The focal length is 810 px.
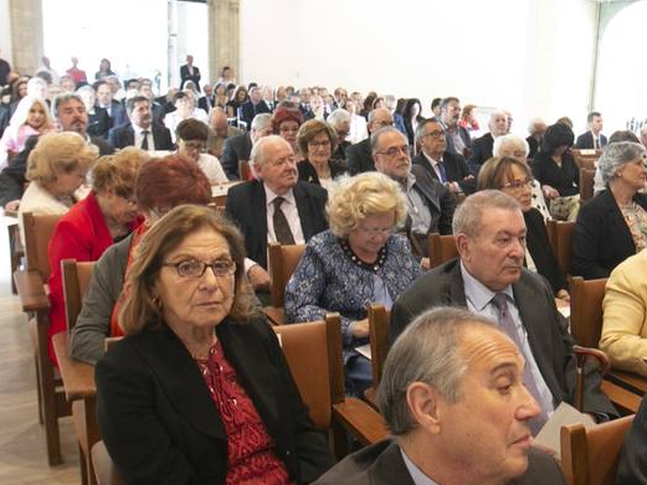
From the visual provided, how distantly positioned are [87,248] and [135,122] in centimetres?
534

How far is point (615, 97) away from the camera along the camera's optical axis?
13059 mm

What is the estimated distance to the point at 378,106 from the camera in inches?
346

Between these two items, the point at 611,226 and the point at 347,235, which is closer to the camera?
the point at 347,235

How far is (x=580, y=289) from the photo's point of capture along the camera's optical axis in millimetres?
3259

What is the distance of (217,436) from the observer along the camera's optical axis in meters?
2.12

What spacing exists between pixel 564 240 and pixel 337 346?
8.41 ft

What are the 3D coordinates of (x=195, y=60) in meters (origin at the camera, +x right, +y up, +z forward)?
(-2.99, 4.58, 21.86)

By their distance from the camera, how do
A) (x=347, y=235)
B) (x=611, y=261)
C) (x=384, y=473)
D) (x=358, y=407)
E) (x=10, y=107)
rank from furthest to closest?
1. (x=10, y=107)
2. (x=611, y=261)
3. (x=347, y=235)
4. (x=358, y=407)
5. (x=384, y=473)

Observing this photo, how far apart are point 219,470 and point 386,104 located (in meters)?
7.60

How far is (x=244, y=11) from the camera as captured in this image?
20581 mm

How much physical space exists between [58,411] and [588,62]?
446 inches

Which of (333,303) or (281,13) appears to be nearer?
(333,303)

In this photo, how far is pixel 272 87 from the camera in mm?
21384

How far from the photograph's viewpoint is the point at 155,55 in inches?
943

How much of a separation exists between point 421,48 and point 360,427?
1391 centimetres

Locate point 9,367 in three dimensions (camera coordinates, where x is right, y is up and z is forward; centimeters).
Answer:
(-167, -70, 502)

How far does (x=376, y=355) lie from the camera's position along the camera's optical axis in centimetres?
278

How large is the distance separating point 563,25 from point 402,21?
4.22m

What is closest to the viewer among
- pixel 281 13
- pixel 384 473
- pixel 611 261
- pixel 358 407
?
pixel 384 473

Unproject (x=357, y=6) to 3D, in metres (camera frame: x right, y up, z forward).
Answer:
(0.84, 5.11, 18.01)

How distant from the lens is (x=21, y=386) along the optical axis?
4.74m

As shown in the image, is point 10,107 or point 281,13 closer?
point 10,107
